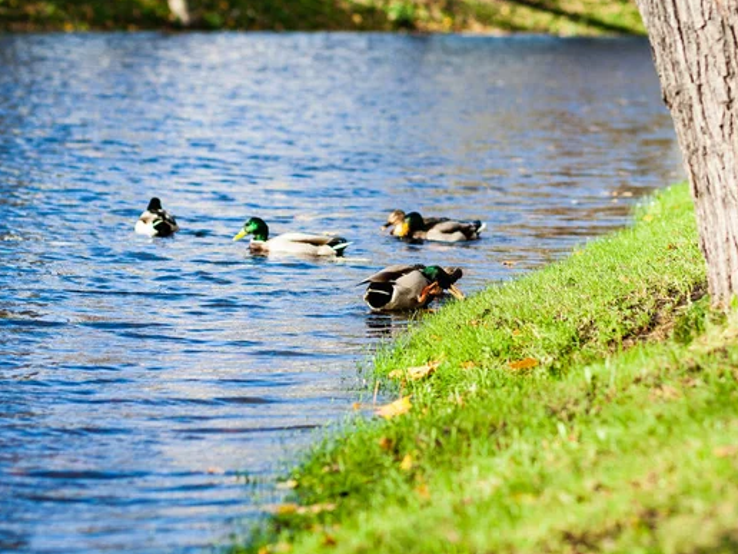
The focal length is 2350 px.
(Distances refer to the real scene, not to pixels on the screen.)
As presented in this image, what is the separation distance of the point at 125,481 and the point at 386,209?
19.9 metres

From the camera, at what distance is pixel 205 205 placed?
3237 centimetres

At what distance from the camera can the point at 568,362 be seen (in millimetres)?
14481

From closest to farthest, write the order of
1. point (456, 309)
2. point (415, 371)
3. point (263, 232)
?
point (415, 371) < point (456, 309) < point (263, 232)

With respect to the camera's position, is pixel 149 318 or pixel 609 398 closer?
pixel 609 398

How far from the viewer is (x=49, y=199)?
31322 mm

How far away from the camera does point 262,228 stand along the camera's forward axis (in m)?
26.5

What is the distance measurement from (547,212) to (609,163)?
10233 mm

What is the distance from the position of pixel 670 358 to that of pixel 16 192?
20.8m

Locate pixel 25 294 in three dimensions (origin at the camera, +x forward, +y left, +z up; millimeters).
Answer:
(20935, 3059, -153)

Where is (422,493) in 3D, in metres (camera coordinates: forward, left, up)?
(10.72, -0.24, -0.99)

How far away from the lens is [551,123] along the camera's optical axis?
2059 inches

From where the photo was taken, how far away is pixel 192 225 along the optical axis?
2947 cm

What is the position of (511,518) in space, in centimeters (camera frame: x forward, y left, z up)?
(935, -57, -96)

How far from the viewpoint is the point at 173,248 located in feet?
86.3

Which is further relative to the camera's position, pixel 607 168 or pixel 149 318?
pixel 607 168

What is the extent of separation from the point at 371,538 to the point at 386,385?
240 inches

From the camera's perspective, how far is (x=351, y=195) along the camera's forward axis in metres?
34.0

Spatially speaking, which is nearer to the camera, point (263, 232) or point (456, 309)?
point (456, 309)

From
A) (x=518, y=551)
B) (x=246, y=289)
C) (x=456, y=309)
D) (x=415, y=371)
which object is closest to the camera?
(x=518, y=551)

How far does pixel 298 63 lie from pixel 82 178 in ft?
148

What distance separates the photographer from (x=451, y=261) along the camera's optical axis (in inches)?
1015

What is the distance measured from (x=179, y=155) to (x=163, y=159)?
1023 millimetres
